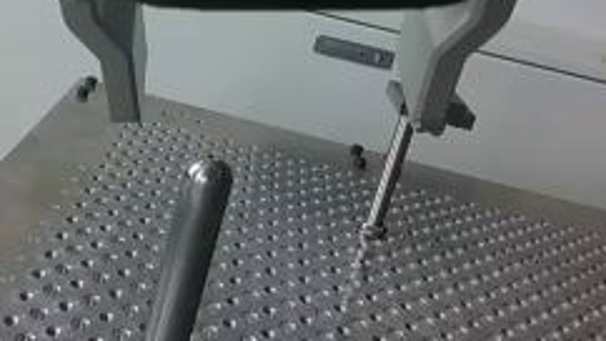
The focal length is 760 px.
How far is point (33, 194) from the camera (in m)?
0.463
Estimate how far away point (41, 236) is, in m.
0.421
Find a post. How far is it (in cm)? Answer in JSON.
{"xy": [194, 244], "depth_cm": 17.8}
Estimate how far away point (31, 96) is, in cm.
118.7
